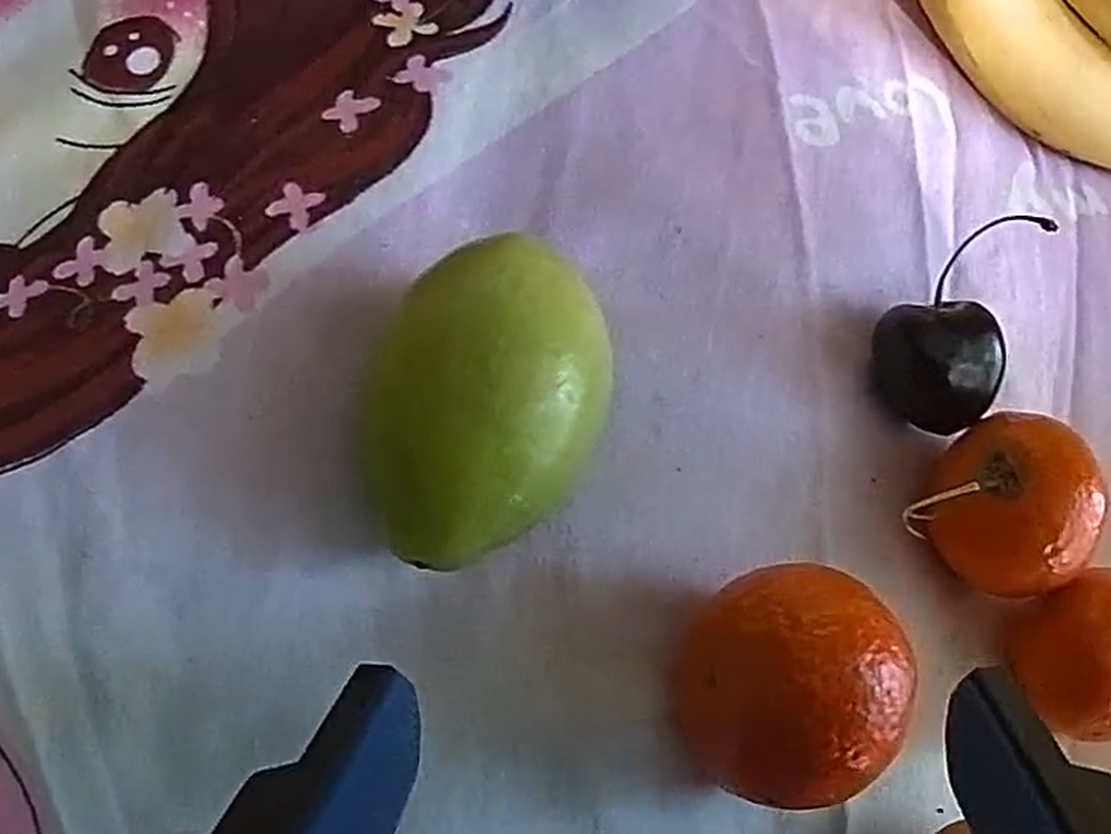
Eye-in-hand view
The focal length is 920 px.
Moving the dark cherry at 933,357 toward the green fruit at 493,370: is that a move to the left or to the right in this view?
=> Left
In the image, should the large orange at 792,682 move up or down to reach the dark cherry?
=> Up
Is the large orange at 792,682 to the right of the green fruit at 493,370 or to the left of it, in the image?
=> Right
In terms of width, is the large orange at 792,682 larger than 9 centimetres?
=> No
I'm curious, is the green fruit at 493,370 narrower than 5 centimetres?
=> Yes
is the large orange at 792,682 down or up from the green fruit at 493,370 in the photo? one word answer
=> Down
